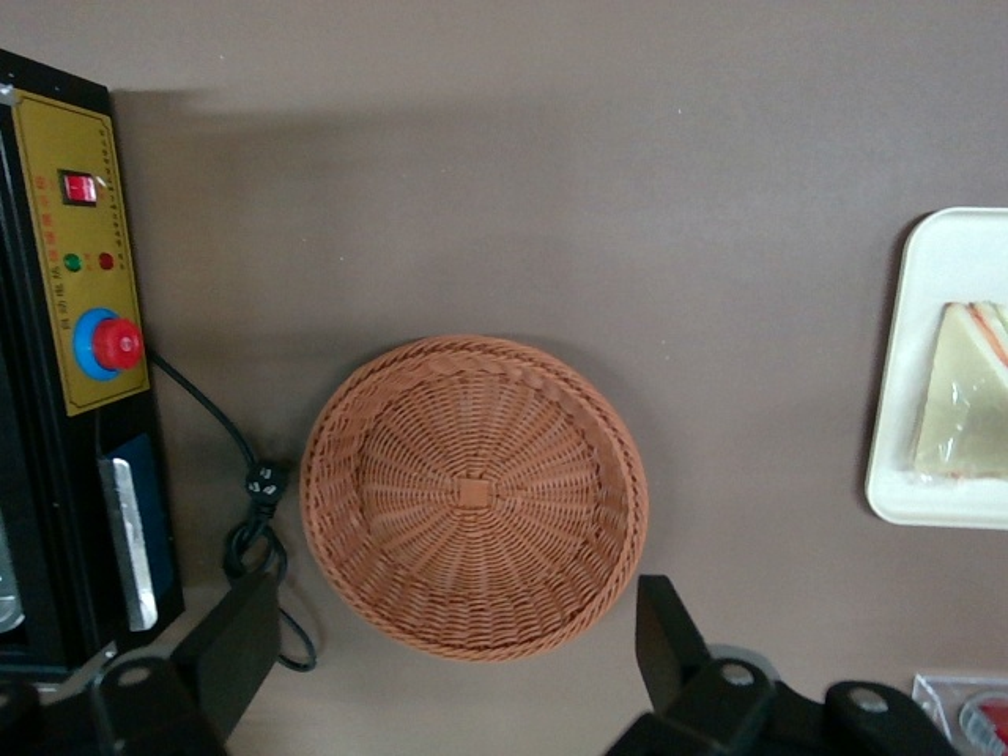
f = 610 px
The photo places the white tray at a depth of 48.2 centimeters.
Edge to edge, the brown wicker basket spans 28.6 centimeters.
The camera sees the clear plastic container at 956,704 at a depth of 57.2 centimeters.
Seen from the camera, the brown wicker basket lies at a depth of 55.0 centimeters.
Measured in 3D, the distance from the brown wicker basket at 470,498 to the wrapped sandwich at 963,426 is 42.4 centimeters.
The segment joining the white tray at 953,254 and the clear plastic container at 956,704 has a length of 41.9 centimeters.
